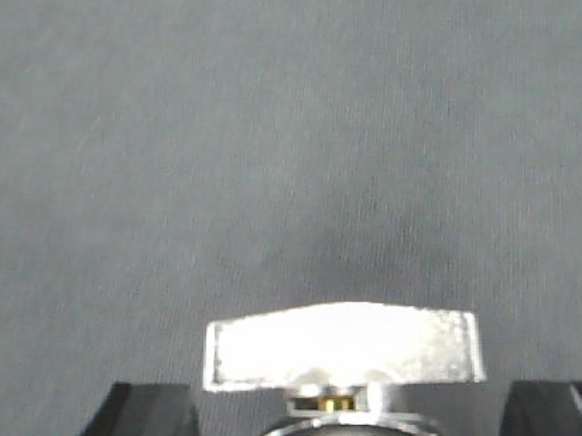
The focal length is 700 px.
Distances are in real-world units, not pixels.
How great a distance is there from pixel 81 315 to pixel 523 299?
0.714ft

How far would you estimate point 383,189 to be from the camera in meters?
0.381

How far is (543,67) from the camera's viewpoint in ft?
1.367

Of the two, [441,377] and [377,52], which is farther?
[377,52]

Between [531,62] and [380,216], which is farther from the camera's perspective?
[531,62]

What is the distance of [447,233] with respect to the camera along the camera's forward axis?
0.363 meters

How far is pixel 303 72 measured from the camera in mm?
428

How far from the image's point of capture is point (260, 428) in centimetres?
30.3

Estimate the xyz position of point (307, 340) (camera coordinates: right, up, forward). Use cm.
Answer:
(0.3, -2.3, 13.2)

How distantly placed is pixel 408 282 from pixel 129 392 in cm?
25.9

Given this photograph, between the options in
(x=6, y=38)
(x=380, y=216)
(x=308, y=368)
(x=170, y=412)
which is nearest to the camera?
(x=170, y=412)

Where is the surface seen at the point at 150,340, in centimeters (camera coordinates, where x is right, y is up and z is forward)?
(-6.7, -5.9, 34.0)

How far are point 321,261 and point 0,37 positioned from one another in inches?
10.01

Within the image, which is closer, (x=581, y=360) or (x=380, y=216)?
(x=581, y=360)

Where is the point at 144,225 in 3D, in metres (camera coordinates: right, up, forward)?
(-0.077, -0.004, 0.377)

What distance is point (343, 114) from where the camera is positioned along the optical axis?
40.9 cm

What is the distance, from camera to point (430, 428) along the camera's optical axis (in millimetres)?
99

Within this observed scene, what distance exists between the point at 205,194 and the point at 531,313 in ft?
0.599

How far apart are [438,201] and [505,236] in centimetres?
4.0

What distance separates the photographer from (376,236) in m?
0.366

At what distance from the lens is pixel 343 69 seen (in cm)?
42.7

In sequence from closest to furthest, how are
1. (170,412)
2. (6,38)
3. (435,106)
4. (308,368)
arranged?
(170,412) < (308,368) < (435,106) < (6,38)

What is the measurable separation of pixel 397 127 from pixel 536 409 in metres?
0.316
